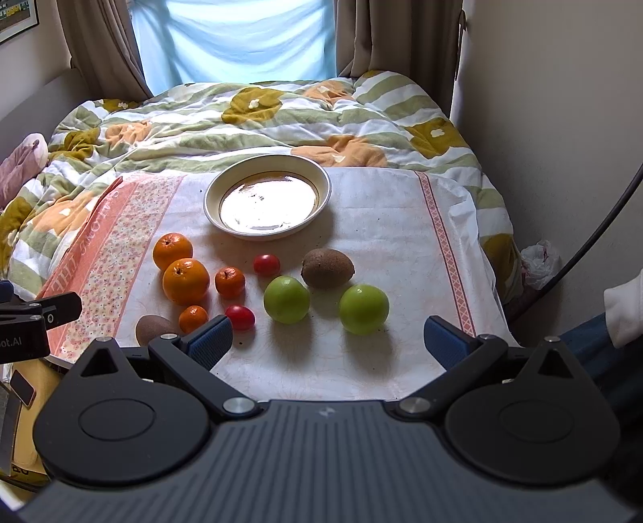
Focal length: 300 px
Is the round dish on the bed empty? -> Yes, the round dish has nothing in it.
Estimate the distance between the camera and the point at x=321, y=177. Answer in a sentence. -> The point at x=321, y=177 sits about 47.5 centimetres away.
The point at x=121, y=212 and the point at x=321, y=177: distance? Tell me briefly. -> Approximately 38.7 centimetres.
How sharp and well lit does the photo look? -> Sharp, with soft daylight from behind
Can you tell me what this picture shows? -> A dark robot or gripper faces a bed with a floral cover, where assorted fruit and a pale round dish sit on a white cloth with red patterned trim.
